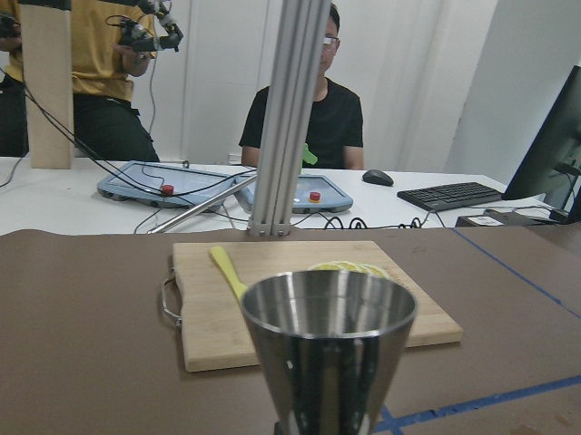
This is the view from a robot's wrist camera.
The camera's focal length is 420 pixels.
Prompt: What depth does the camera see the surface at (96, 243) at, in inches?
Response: 24 inches

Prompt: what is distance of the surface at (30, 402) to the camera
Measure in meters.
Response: 0.35 meters

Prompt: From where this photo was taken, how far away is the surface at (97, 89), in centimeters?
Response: 145 centimeters

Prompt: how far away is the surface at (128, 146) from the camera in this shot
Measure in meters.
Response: 1.37 meters

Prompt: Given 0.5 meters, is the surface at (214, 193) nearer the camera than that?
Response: nope

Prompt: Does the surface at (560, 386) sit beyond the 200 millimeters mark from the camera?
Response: yep

